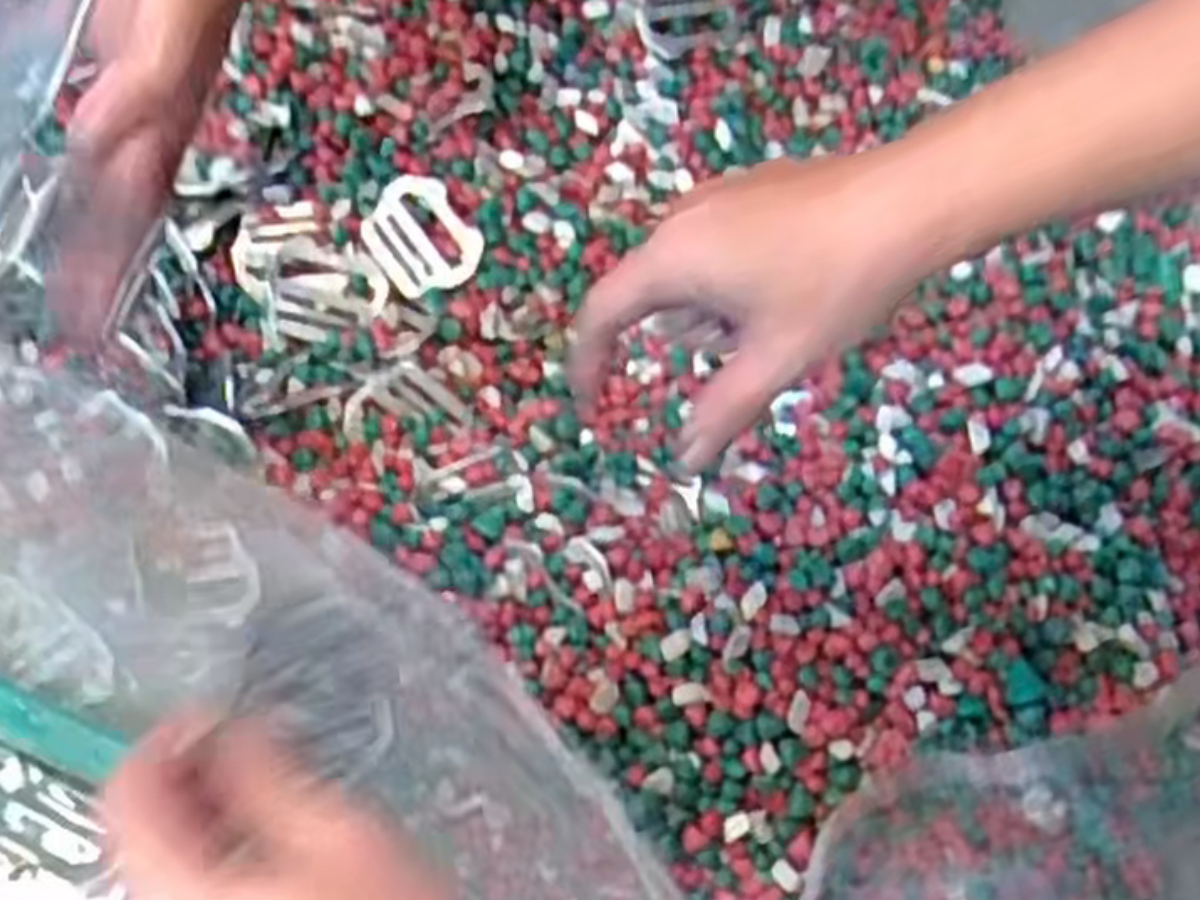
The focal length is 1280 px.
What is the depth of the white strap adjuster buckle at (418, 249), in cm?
64.8
